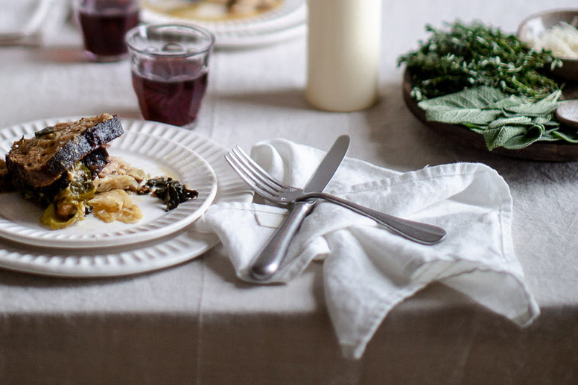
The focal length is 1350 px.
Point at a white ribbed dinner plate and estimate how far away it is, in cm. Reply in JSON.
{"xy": [68, 259], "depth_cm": 103.9}
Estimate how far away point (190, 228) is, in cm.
108.9
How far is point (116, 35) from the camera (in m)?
1.477
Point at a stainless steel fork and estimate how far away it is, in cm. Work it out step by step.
Pixel: (299, 194)
Endpoints: (226, 160), (442, 239)
Span in the image = √((442 - 226)² + (239 - 160)²) = 230 px
Real span ≈ 19.0 cm
Distance = focal length · real span / span in the image = 1350 · 19.0 / 230 = 111.5 cm
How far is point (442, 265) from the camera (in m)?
1.013
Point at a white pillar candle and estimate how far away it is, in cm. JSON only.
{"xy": [344, 2], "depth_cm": 130.6}
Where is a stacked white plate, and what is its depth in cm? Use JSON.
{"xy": [89, 237], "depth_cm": 104.9}
